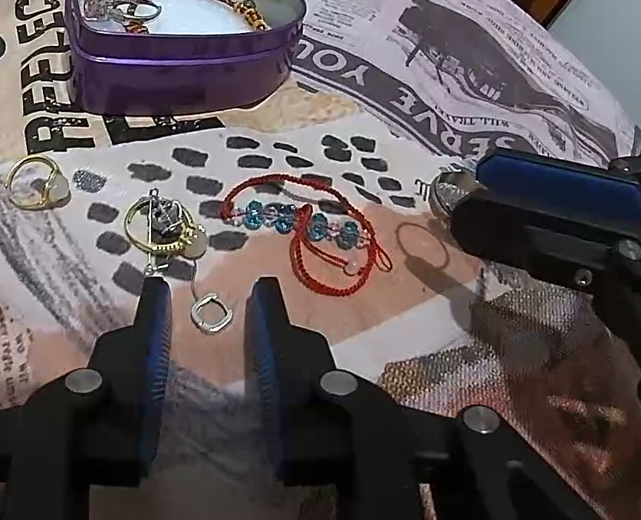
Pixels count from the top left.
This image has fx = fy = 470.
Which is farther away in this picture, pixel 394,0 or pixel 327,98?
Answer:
pixel 394,0
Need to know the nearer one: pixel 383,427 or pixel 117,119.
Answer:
pixel 383,427
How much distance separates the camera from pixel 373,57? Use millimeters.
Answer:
216mm
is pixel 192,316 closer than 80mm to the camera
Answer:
no
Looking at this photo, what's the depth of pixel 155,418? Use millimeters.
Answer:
81mm
